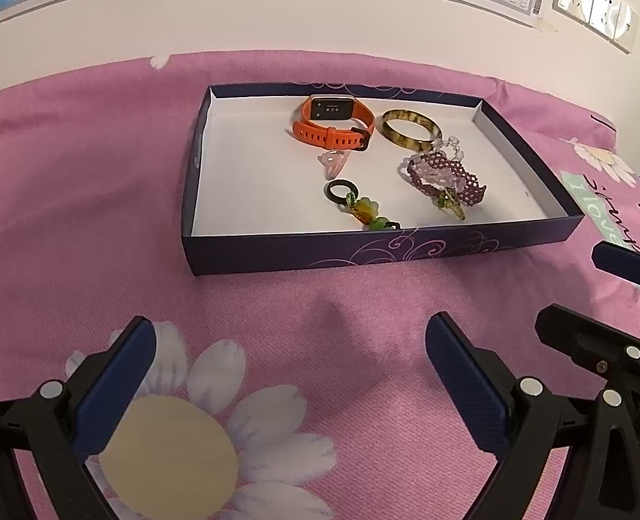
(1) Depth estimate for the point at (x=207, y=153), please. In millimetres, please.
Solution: I'd estimate 240mm.
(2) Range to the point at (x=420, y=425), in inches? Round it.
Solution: I'd say 6in.
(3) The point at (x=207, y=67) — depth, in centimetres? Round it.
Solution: Around 30cm.
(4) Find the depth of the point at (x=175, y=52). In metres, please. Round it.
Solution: Close to 0.30m.
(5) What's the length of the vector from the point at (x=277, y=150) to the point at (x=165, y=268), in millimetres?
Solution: About 131mm.
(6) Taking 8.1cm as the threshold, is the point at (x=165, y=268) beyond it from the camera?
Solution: yes
